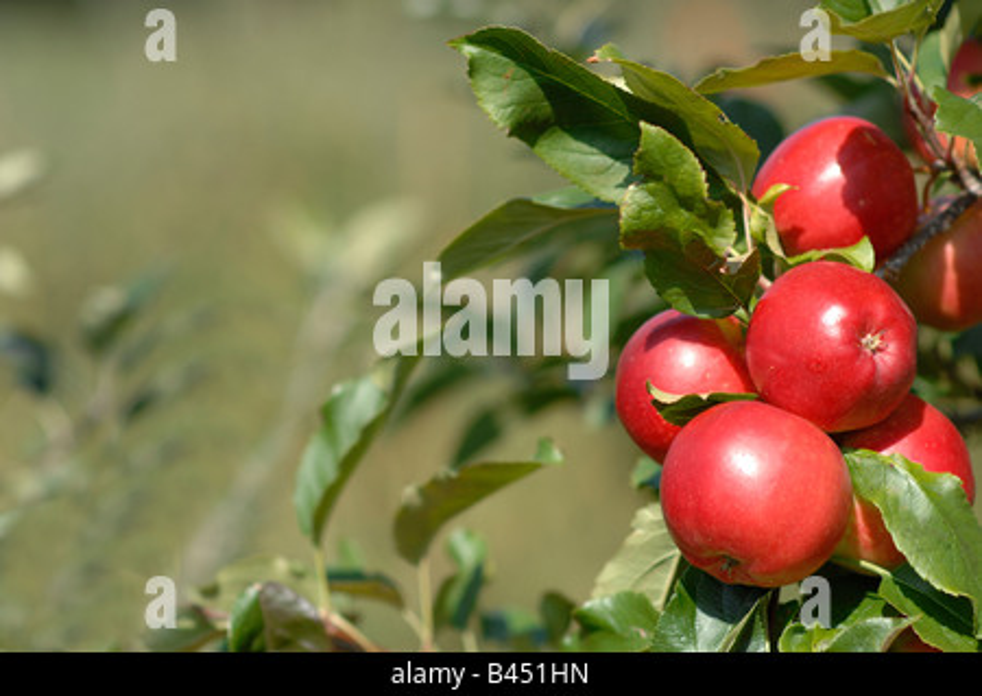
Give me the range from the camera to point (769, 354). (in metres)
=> 0.593 m
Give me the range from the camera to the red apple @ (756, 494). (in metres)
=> 0.581 m
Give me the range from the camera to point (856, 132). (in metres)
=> 0.657 m
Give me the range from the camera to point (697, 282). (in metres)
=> 0.611 m
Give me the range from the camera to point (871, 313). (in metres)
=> 0.590 m
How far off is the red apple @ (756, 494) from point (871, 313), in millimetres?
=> 80 mm
